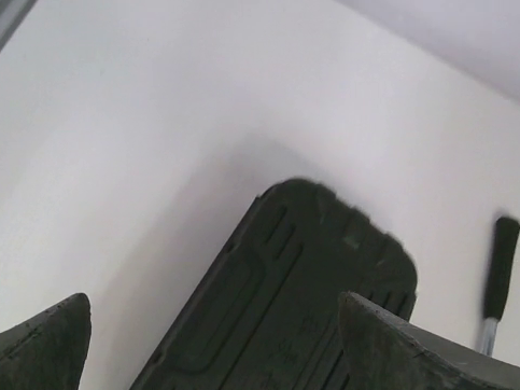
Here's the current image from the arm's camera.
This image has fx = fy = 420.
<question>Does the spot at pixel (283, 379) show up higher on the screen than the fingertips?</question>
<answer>No.</answer>
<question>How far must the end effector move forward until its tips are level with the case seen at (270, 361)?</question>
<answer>1.5 inches.</answer>
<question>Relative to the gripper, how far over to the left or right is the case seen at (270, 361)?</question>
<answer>1.4 inches to the right.</answer>
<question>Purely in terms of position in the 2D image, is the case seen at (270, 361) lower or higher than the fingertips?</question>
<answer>Lower.</answer>
